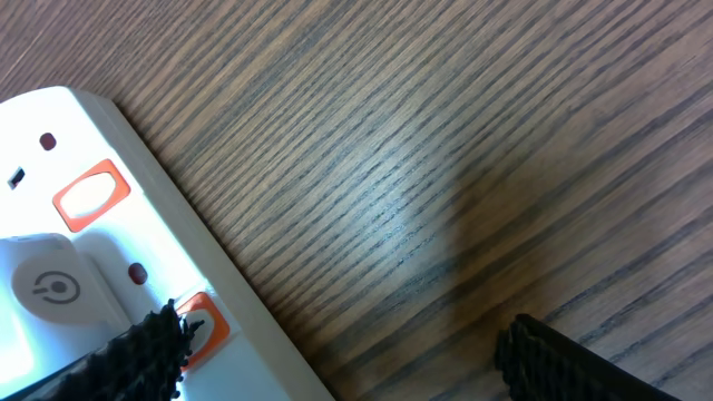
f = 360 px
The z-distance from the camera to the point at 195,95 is 0.13 m.
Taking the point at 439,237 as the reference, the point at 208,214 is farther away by 0.02 m.
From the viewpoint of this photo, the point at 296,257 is 0.12 m away.
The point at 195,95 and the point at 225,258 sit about 0.06 m from each other.
